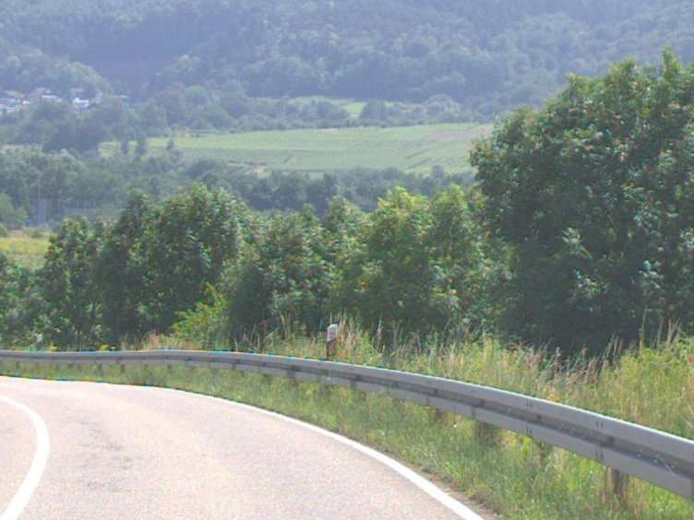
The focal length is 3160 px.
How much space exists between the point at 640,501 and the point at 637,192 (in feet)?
91.8

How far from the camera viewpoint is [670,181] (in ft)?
156

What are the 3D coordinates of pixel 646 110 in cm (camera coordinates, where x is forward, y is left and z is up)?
(4797, -453, 225)

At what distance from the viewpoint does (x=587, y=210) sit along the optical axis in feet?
155

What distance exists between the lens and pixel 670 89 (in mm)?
48164

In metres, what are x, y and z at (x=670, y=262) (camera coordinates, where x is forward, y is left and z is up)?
(46.60, -4.75, -0.04)

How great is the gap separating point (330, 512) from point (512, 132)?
28.0 metres

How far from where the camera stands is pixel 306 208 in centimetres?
7991

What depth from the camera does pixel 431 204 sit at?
213 ft

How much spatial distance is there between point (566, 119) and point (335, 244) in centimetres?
3057

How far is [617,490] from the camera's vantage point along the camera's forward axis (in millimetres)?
20052

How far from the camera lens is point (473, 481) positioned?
1002 inches

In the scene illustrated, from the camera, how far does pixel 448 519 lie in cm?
2138

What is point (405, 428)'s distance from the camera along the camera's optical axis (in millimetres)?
32684

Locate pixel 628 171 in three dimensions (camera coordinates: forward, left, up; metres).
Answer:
(47.44, -4.21, 1.32)
